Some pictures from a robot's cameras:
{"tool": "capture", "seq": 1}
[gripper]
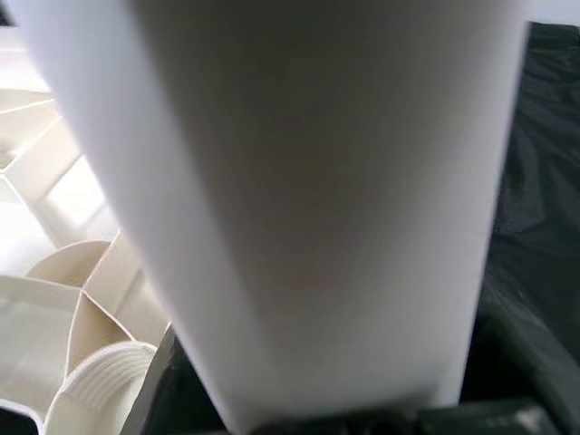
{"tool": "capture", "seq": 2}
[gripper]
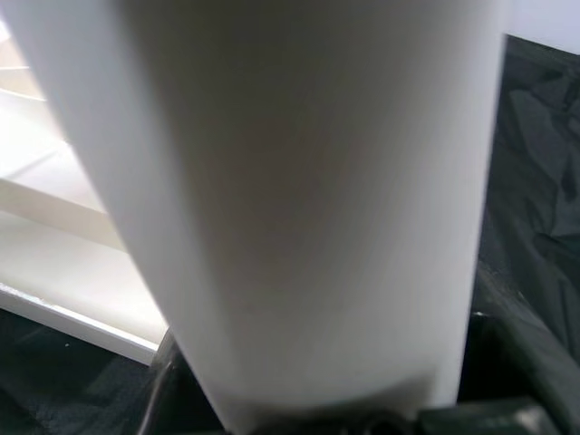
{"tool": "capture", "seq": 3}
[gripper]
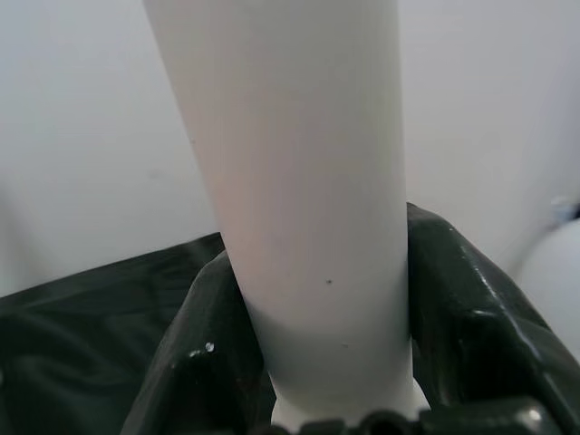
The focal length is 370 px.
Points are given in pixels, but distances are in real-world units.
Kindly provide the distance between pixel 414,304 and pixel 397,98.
3.9cm
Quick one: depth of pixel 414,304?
7.1cm
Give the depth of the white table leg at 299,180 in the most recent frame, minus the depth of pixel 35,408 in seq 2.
-9.1cm
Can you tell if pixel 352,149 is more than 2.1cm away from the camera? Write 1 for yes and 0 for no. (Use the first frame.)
1
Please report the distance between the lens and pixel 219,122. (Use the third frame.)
5.6cm
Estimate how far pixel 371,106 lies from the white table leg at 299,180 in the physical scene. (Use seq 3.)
1.6cm
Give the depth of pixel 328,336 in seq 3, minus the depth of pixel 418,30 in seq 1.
2.4cm
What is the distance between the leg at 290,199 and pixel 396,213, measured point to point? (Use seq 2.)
1.5cm
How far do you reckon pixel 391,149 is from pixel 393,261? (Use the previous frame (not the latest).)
1.7cm
